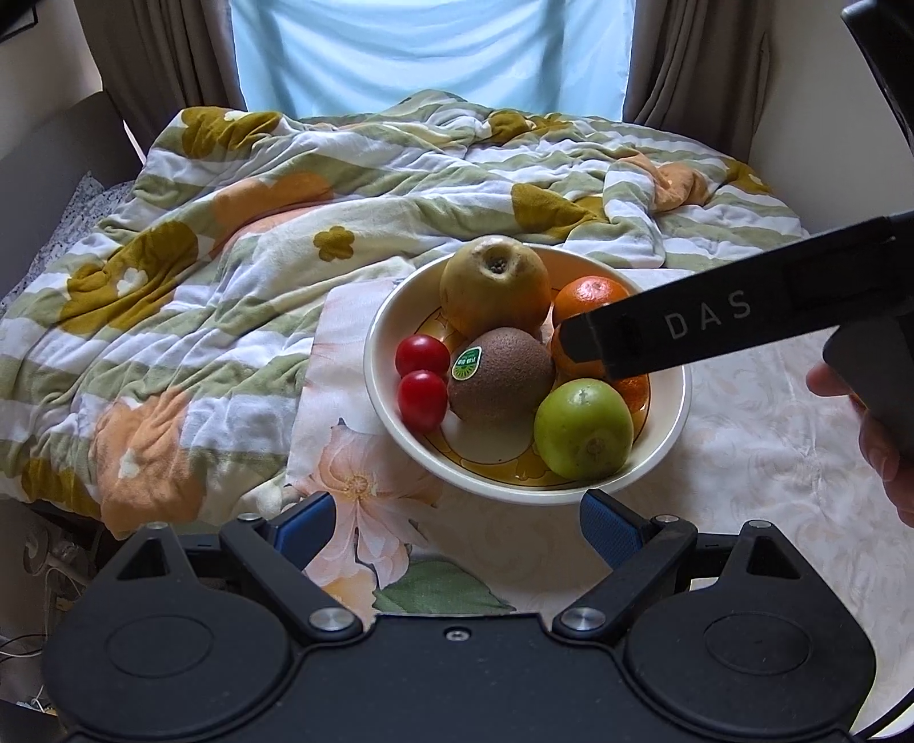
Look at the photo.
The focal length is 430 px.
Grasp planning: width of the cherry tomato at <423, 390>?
0.027 meters
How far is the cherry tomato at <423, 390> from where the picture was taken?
0.226 meters
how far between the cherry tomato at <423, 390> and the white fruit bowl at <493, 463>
0.055 meters
